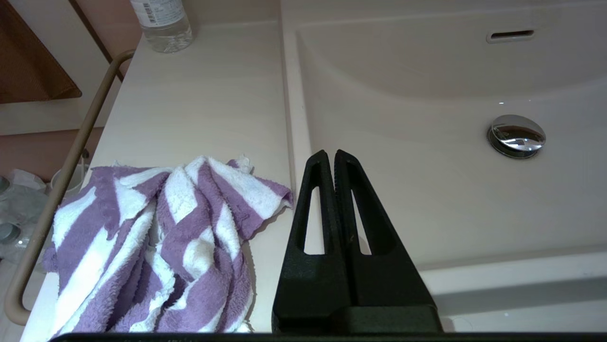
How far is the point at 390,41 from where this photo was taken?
416 mm

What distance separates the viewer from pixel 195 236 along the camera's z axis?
22.9 centimetres

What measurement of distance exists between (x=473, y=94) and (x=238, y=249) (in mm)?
402

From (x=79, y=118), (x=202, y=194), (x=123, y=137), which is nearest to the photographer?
(x=202, y=194)

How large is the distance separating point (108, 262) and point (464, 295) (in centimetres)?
25.4

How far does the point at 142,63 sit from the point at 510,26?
506 millimetres

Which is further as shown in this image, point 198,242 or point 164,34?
point 164,34

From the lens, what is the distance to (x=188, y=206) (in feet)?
0.818

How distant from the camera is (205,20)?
502 mm

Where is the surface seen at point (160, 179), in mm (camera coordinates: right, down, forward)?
(-122, 3, 264)

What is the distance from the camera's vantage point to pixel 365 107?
0.438 metres

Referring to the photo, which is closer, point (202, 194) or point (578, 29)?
point (202, 194)

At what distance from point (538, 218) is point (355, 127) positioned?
229 millimetres

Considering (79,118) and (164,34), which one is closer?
(164,34)

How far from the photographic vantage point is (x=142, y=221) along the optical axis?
243mm

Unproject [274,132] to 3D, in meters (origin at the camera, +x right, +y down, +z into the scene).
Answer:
(-0.033, -0.049, 0.352)

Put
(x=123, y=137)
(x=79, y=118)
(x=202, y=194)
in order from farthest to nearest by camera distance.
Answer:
(x=79, y=118) > (x=123, y=137) > (x=202, y=194)

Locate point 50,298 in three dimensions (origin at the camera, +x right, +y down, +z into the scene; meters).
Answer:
(-0.200, 0.097, 0.243)

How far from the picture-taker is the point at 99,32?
487mm

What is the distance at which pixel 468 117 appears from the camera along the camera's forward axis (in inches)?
16.83

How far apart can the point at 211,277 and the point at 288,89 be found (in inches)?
6.97

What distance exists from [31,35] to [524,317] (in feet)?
2.283

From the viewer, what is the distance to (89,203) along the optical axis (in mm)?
262
